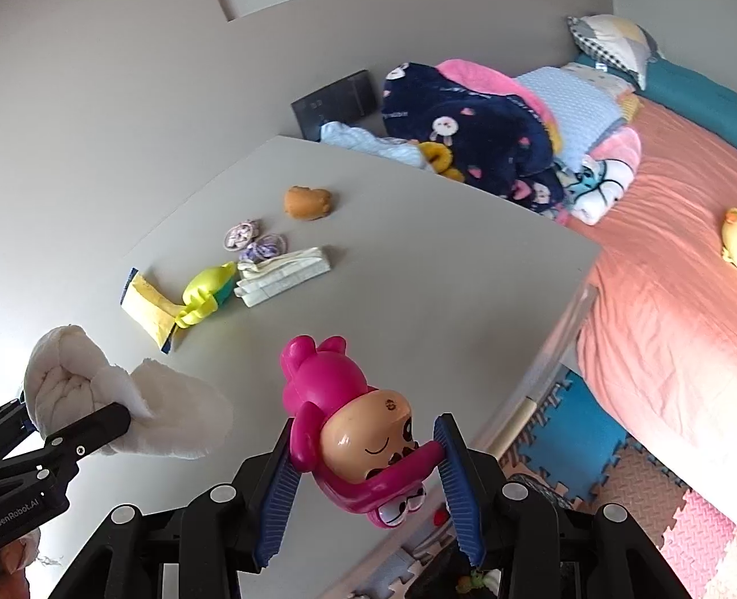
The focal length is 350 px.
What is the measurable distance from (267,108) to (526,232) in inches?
17.24

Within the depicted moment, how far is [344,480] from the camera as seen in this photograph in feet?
0.286

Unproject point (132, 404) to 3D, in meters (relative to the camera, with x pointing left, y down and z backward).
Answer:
(0.122, 0.050, -0.144)

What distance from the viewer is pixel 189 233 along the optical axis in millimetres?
392

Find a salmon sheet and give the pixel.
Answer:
(712, 326)

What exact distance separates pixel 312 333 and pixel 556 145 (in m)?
0.547

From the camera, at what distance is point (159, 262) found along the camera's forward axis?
1.225 feet

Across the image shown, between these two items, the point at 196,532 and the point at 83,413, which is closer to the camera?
the point at 196,532

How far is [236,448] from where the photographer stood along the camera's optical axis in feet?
0.685

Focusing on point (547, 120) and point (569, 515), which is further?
point (547, 120)

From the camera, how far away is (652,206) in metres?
0.608

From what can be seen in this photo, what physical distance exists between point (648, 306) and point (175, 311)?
737mm

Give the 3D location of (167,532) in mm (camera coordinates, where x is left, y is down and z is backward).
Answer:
(48, 53, -59)

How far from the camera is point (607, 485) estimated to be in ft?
2.195

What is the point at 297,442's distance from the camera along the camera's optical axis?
9.2 cm

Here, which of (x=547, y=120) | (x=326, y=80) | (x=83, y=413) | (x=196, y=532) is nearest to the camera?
(x=196, y=532)

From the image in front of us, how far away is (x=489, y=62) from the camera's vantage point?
0.762 meters

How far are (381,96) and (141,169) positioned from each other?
0.450 metres
